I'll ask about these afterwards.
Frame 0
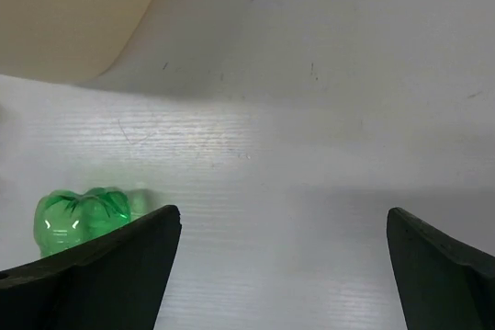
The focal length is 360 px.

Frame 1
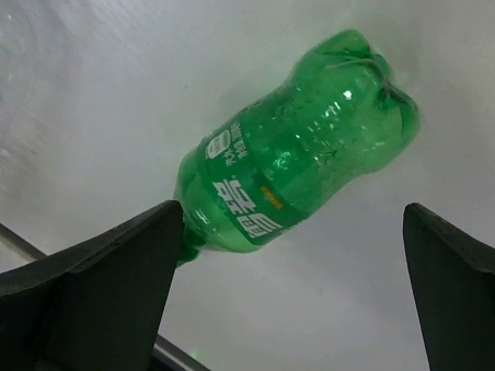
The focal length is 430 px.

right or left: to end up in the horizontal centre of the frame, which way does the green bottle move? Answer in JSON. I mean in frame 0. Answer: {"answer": "right"}
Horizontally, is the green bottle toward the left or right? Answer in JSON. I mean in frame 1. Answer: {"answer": "right"}
